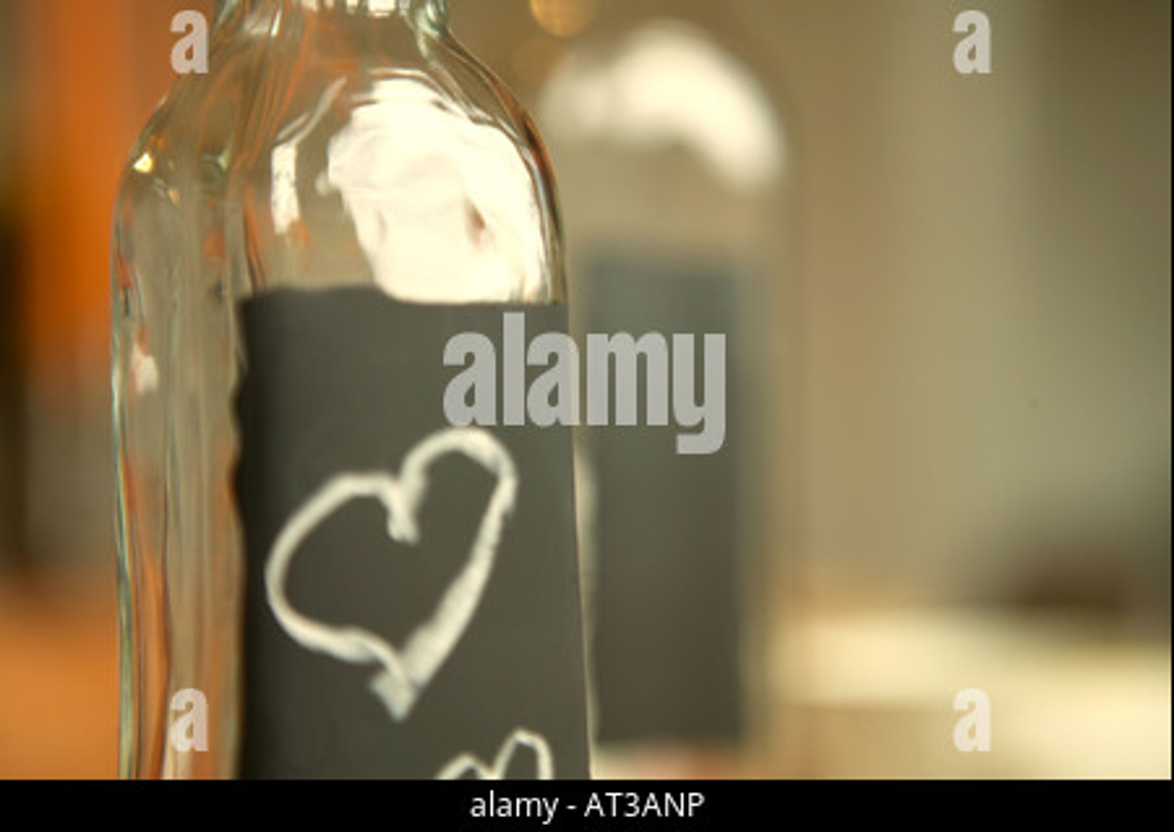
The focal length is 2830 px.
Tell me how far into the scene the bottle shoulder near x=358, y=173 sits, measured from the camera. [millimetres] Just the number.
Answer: 511
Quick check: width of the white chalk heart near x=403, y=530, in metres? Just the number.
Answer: 0.047
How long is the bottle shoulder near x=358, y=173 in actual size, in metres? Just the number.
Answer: 0.076
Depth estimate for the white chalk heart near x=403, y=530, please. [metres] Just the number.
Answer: 0.504
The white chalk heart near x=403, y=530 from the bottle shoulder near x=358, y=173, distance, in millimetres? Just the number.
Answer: 65
